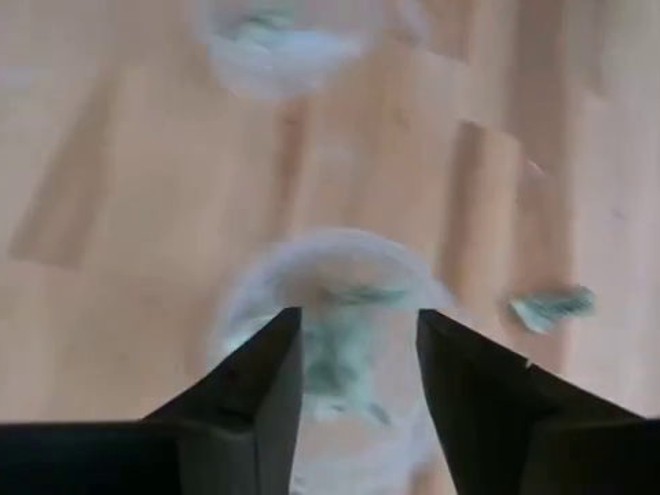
What's the distance to pixel (x=293, y=138) from the camera position? Use a full sentence.
The z-distance from the camera to pixel (x=293, y=138) is 23.7 centimetres.
distance camera pixel (x=455, y=413)
Use a full sentence.
From the viewpoint of this photo, pixel (x=455, y=413) is 8.3 centimetres away.
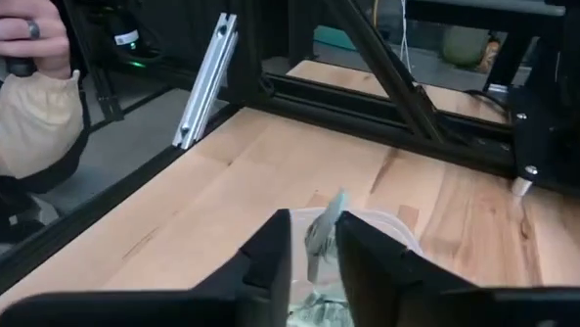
What's the distance to pixel (x=70, y=152) from the camera position? Use a full sentence.
The z-distance from the camera to pixel (x=70, y=152) is 51.2 centimetres.
distance camera pixel (x=234, y=134)
Use a full sentence.
From the viewpoint of this photo, pixel (x=234, y=134) is 34.9 centimetres away.
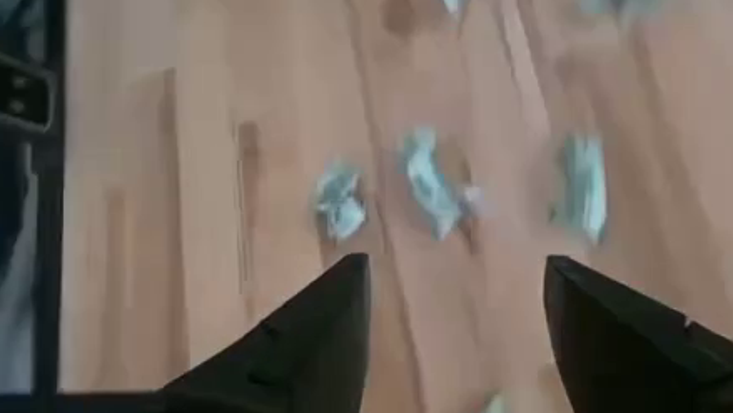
What's the distance to pixel (x=129, y=171) from the camera position? Use a full sentence.
The z-distance from the camera to pixel (x=129, y=171) is 36.1 centimetres.
distance camera pixel (x=231, y=283)
Use a full sentence.
From the viewpoint of this photo, pixel (x=231, y=283) is 31.4 centimetres away.
